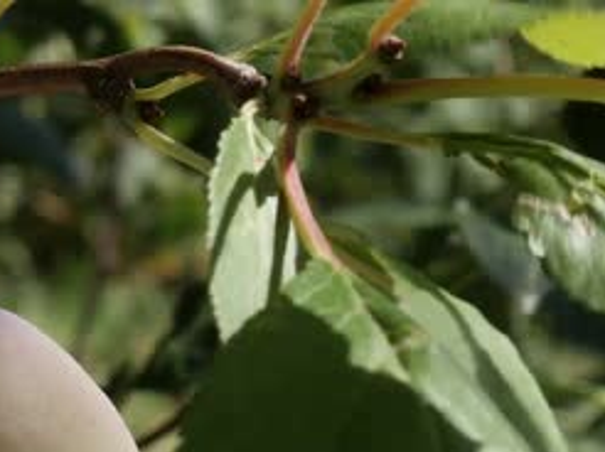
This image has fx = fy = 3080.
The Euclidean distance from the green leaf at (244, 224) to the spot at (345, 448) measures 0.03 m.
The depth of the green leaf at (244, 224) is 0.35 m.
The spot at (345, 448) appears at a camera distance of 0.33 m.
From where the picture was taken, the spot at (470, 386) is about 0.34 m away.
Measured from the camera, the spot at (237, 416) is 0.33 m away.
